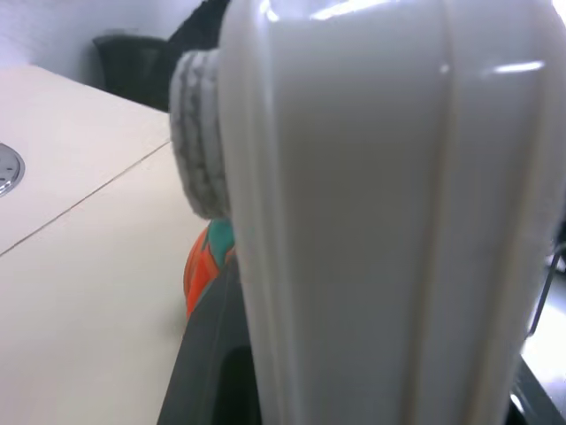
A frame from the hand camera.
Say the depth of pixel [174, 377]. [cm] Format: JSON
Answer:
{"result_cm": 5.8}
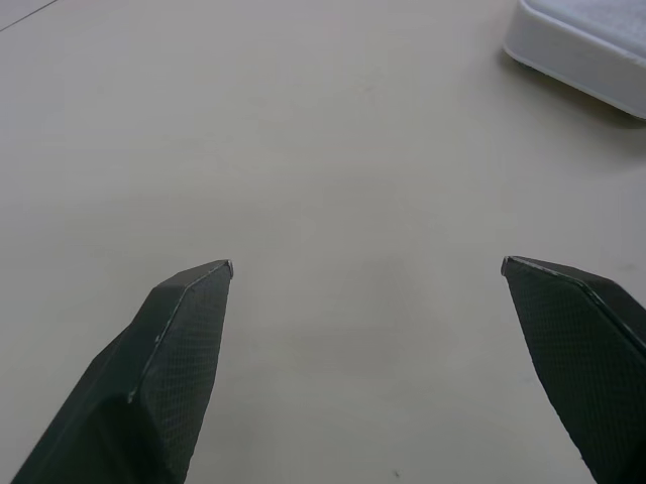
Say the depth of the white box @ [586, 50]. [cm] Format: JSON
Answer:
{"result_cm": 16.1}
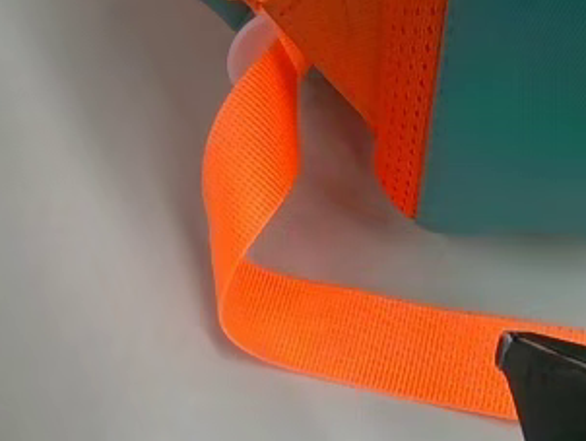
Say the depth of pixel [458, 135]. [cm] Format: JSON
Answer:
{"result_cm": 15.4}
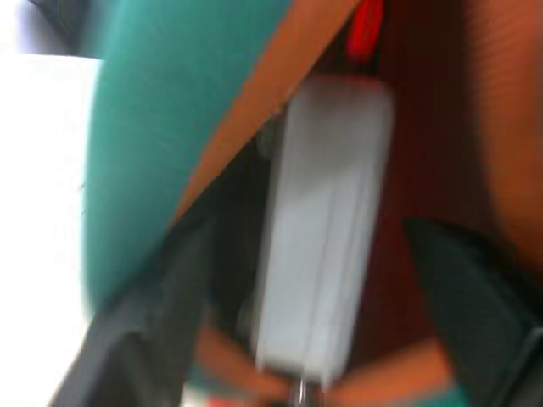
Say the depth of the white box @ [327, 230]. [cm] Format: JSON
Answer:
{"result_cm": 10.6}
